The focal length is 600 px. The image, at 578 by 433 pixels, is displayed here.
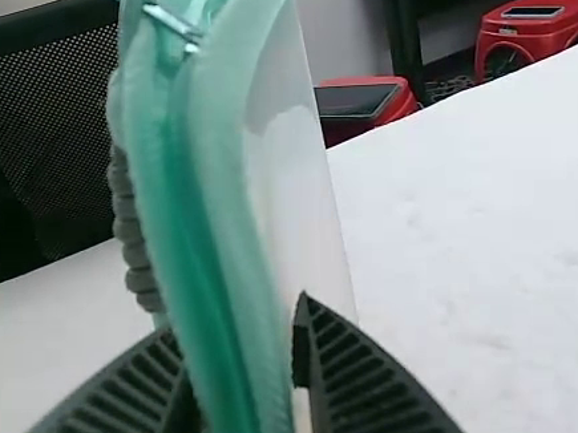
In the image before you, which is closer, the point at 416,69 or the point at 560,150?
the point at 560,150

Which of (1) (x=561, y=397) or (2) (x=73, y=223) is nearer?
(1) (x=561, y=397)

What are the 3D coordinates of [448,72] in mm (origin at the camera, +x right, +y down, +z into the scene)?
(621, -563, 2365)

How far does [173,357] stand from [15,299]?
0.384 meters

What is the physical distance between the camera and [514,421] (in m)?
0.270

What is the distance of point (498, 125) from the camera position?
51.4 centimetres

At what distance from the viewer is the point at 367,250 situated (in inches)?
15.87

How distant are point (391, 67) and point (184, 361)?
2.503 m

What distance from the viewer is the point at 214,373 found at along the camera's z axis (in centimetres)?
10.9

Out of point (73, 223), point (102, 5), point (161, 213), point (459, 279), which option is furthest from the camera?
point (73, 223)

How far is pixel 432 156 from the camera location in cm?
49.5

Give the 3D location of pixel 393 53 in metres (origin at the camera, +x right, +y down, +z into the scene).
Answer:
(0.417, -0.648, 2.396)

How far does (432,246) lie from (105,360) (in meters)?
0.216

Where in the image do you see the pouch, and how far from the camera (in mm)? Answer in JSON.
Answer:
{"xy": [230, 183], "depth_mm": 106}

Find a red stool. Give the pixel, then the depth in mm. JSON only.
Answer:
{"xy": [536, 27], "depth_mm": 1711}

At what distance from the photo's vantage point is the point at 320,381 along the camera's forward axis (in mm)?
106

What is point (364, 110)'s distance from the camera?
145.4 centimetres

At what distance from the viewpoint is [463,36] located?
7.692ft

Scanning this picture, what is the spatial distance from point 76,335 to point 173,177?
0.323 metres
